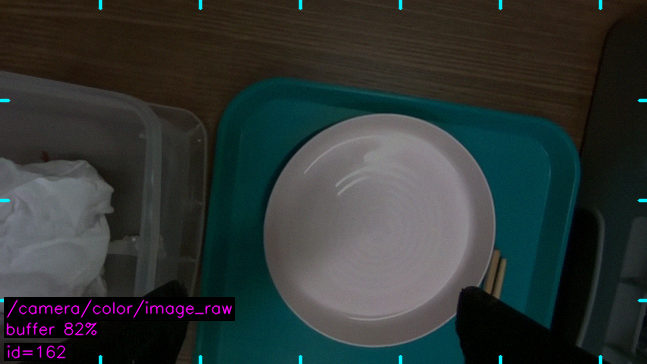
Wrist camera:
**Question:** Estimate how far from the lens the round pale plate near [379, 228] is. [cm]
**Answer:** 27.3 cm

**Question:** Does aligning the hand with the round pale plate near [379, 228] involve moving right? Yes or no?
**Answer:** Yes

